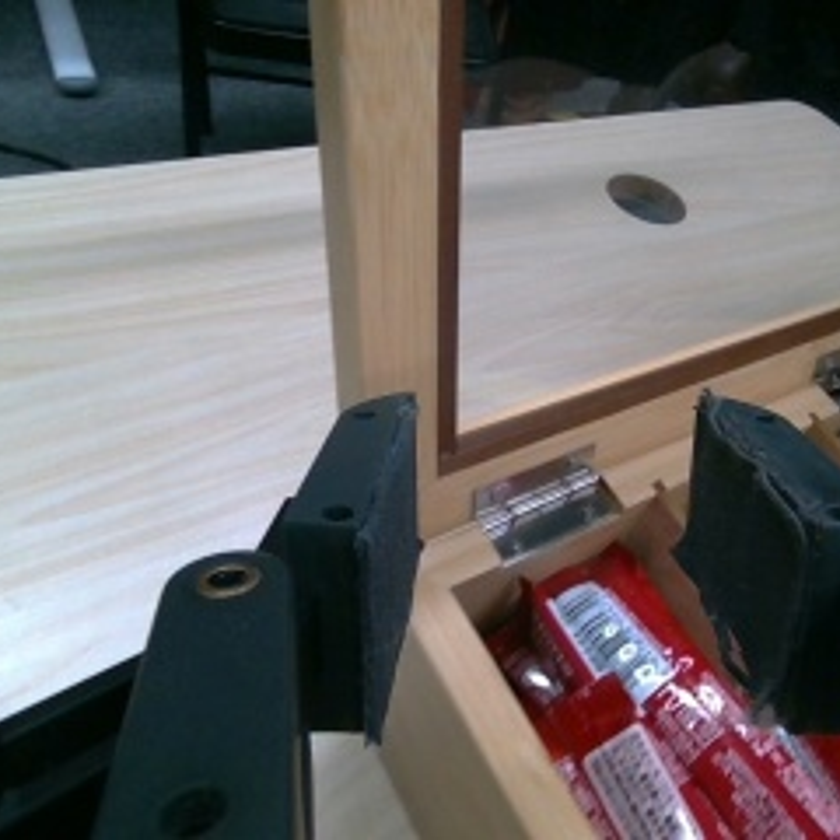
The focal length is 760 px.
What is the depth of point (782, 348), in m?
0.236
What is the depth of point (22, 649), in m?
0.209
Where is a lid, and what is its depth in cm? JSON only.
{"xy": [638, 211], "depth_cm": 18.4}
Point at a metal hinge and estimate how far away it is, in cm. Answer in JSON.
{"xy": [547, 502], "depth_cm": 19.3}
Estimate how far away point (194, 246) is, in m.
0.328
